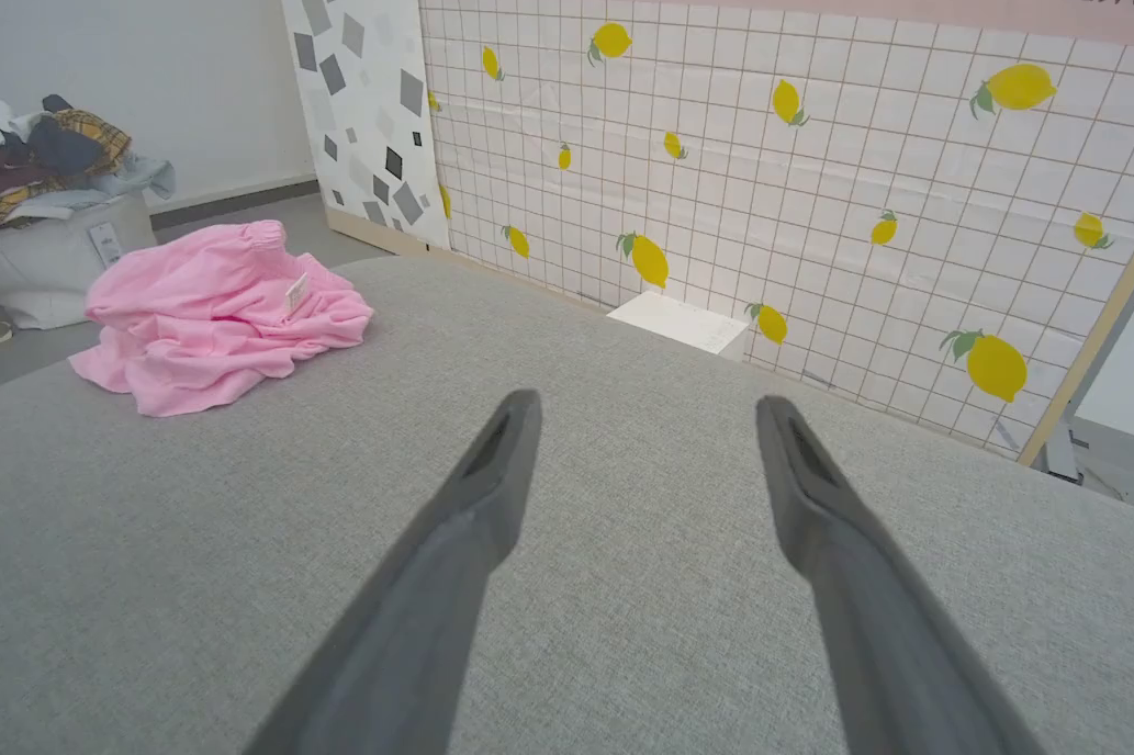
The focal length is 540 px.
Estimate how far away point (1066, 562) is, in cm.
28.4
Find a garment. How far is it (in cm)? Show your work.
Location: (216, 322)
Edges: (78, 375), (320, 263)
Size in the image = sqrt((320 - 78)^2 + (375 - 263)^2) = 267 px
True size: about 19.1 cm
Depth = focal length * true size / size in the image = 540 * 19.1 / 267 = 38.6 cm
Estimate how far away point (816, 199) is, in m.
0.824
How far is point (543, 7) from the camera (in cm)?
93.5
